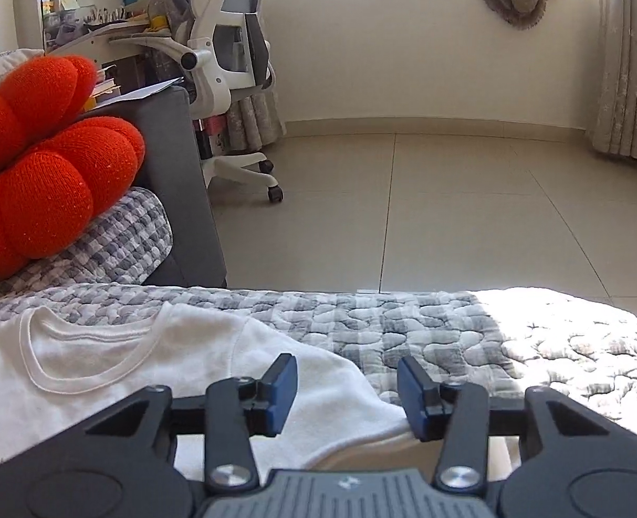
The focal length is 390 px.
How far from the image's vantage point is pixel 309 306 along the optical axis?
0.29 metres

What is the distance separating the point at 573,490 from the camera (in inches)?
1.68

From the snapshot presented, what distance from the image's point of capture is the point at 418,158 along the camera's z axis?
164.9 centimetres

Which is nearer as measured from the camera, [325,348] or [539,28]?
[325,348]

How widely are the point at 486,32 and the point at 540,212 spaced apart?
1.08 metres

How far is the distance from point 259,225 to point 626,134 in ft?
5.89

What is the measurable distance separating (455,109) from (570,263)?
1.23m

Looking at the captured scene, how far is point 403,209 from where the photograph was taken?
1272 mm

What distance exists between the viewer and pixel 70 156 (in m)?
0.42

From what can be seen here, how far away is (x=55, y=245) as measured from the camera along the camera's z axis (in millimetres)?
396

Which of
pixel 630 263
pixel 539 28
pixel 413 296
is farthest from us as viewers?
pixel 539 28

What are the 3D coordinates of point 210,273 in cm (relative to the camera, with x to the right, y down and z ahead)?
(-24.6, 3.3, 86.4)

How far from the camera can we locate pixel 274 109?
1.87m

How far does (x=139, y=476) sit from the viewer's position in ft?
0.17

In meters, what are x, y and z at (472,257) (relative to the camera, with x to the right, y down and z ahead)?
(0.419, -0.007, 1.011)

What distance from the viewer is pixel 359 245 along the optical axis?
112.3cm

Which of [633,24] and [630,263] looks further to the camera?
[633,24]

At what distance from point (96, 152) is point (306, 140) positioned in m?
1.65

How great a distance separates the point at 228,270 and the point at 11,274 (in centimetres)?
72.1

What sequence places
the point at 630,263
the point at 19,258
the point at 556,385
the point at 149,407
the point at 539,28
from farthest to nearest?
the point at 539,28
the point at 630,263
the point at 19,258
the point at 556,385
the point at 149,407

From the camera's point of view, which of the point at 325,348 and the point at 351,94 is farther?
the point at 351,94

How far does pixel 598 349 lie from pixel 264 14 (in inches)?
83.90

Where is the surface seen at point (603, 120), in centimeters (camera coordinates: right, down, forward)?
(139.8, -70.7, 147.3)
